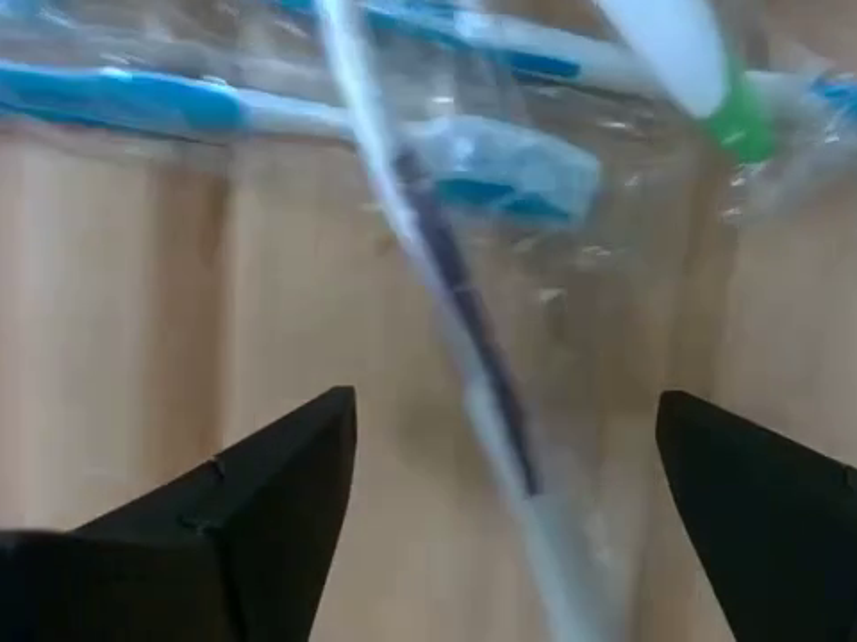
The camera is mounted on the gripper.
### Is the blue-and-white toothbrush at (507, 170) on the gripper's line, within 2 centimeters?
no

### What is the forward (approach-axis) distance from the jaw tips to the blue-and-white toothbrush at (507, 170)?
Estimated 0.014 meters.

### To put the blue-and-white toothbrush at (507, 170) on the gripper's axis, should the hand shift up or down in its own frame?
The gripper should go up.

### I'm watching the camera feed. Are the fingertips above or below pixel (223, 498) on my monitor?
The fingertips appear above pixel (223, 498) in the picture.

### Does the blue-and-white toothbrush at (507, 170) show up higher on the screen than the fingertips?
Yes.

